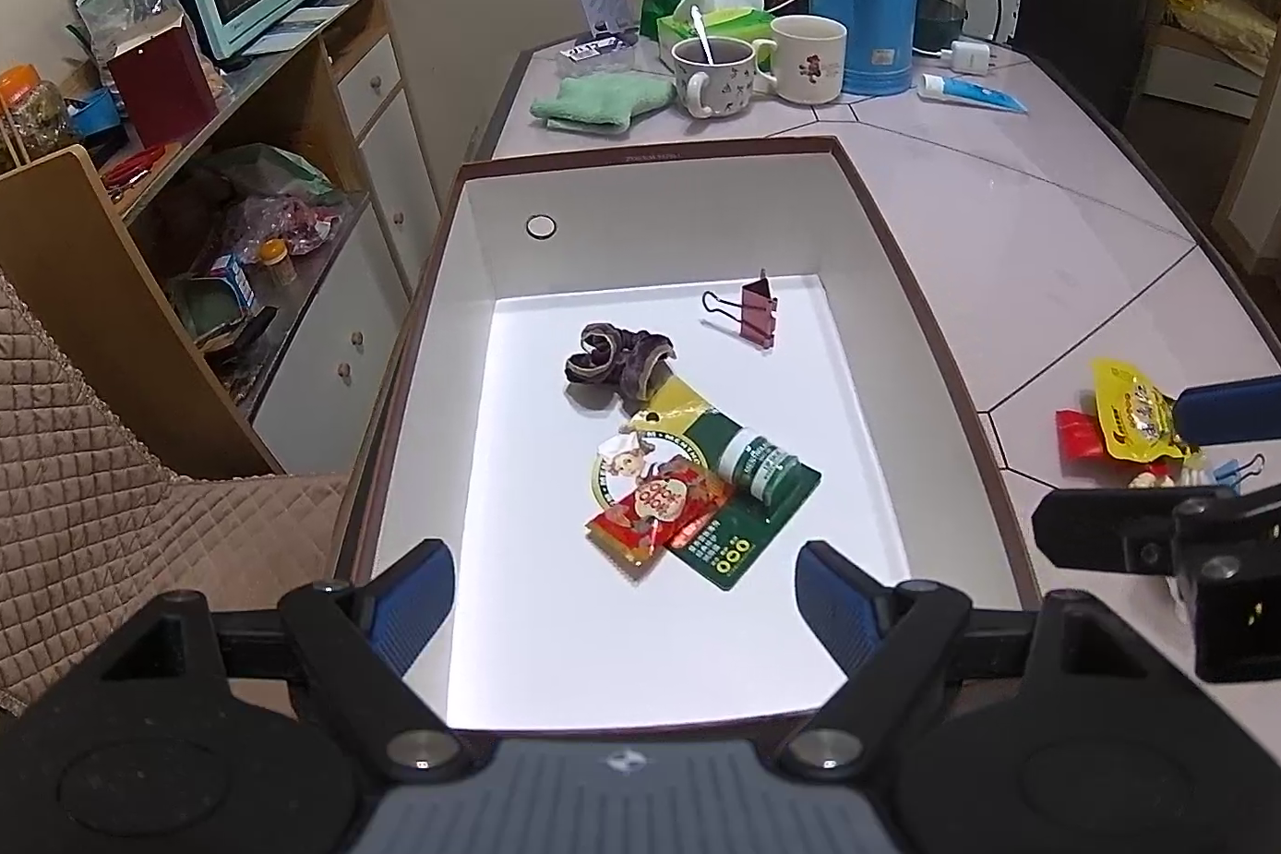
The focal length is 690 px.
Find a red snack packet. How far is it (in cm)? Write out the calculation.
Pixel: (671, 503)
Edge pixels: (638, 485), (684, 540)
Span in the image = sqrt((684 - 638)**2 + (540 - 485)**2) = 72 px
Physical span ~ 3.9 cm
Depth = focal length * physical span / span in the image = 690 * 3.9 / 72 = 37.4 cm
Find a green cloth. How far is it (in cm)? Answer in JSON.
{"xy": [599, 102], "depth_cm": 66.7}
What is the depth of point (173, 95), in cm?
68.9
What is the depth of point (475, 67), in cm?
135.7
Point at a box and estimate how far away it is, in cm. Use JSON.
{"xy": [553, 245], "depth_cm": 46.8}
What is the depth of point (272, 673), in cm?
8.4
